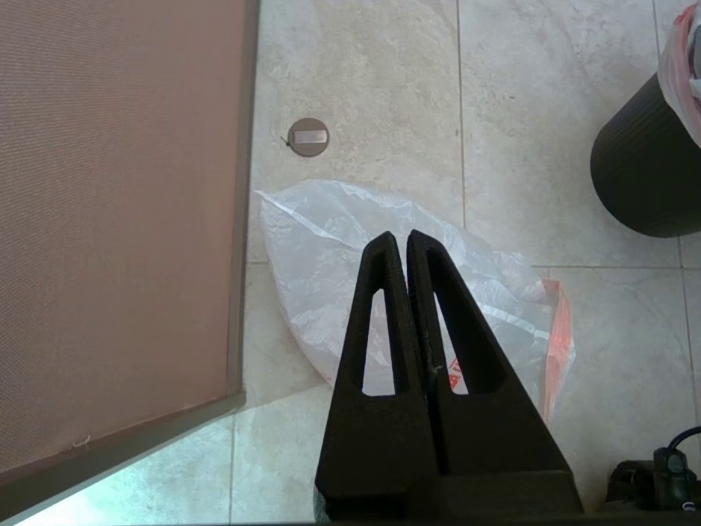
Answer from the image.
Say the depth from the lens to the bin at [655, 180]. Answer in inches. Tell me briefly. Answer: The bin at [655, 180] sits 22.7 in from the camera.
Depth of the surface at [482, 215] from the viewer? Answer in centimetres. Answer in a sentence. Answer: In this image, the depth of the surface at [482, 215] is roughly 68.9 cm.
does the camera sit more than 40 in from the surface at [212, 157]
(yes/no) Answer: no
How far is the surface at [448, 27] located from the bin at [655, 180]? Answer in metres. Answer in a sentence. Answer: The real-world distance between the surface at [448, 27] and the bin at [655, 180] is approximately 0.387 m.
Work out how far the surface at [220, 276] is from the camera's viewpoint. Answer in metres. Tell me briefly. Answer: The depth of the surface at [220, 276] is 0.556 m.
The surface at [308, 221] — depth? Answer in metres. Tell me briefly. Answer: The surface at [308, 221] is at a depth of 0.518 m.
